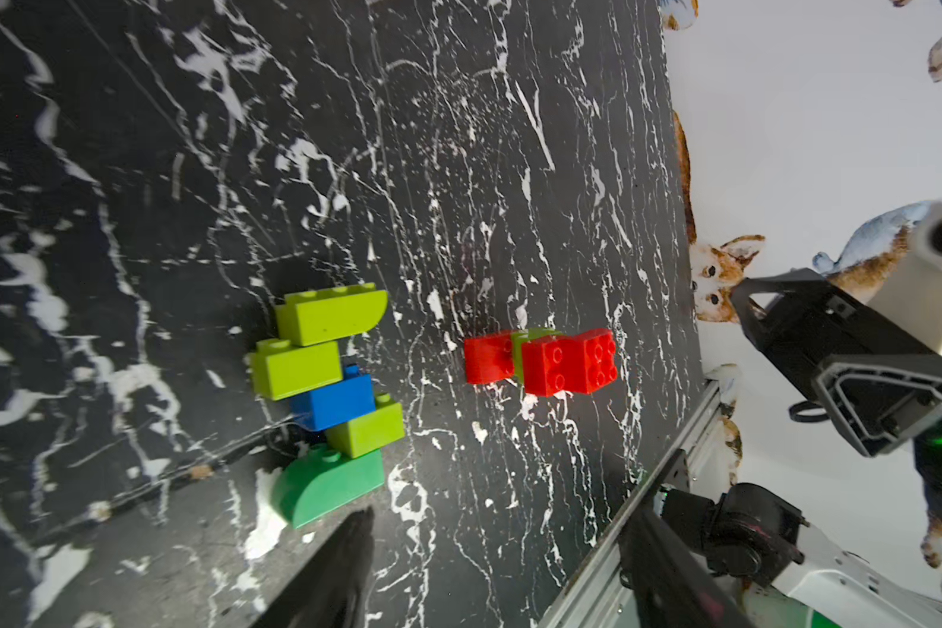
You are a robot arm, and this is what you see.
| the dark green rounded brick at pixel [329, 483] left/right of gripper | Left. |
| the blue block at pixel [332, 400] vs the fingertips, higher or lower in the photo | Higher. |
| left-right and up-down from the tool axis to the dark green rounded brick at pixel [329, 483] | 0.083m left, 0.068m down. |
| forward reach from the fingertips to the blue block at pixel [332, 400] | 0.091m. |
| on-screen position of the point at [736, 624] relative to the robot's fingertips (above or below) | Below. |
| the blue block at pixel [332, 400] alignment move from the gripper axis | 0.083m left, 0.036m down. |
